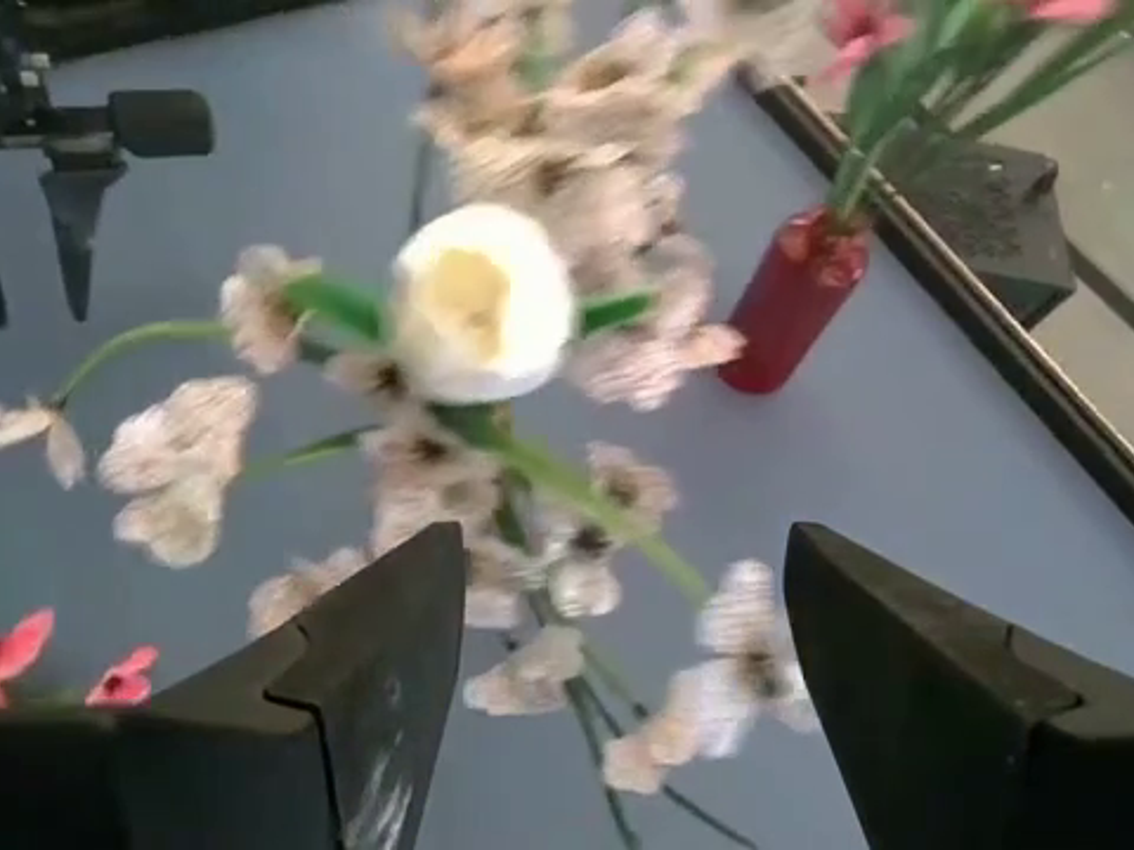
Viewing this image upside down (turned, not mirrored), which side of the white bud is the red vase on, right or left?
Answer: Left
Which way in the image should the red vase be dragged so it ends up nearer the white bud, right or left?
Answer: Left
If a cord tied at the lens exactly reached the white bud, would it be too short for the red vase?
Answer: Yes
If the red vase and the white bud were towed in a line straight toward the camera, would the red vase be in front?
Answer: No
